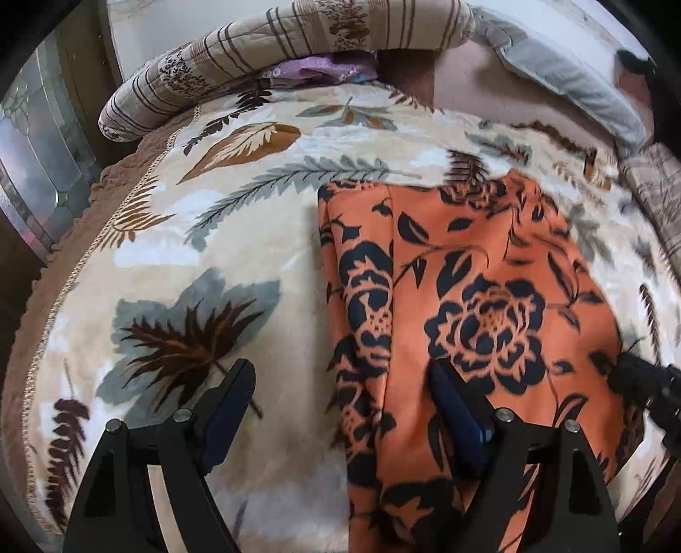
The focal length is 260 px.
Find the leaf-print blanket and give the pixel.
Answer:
[238,255]

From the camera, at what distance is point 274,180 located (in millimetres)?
250

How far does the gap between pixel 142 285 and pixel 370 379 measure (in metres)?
0.21

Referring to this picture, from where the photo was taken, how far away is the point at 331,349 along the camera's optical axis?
0.516ft

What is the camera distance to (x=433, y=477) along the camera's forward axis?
71mm

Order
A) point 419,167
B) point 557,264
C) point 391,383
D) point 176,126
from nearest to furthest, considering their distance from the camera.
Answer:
1. point 391,383
2. point 557,264
3. point 419,167
4. point 176,126

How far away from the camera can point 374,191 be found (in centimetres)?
16.3

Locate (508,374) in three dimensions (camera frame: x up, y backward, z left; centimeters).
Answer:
(-4.0, -10.1, -8.1)

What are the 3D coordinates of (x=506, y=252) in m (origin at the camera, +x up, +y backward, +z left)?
(0.025, -0.140, -0.106)

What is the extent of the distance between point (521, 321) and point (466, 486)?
8.6 cm

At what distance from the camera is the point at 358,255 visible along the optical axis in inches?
4.87

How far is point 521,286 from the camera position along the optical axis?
12.1cm

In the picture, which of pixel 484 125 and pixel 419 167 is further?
pixel 484 125

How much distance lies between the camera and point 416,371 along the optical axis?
96 millimetres

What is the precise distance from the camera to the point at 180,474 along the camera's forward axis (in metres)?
0.04

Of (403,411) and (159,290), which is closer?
(403,411)

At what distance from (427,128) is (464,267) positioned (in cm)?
34.5

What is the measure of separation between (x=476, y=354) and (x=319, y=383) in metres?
0.09
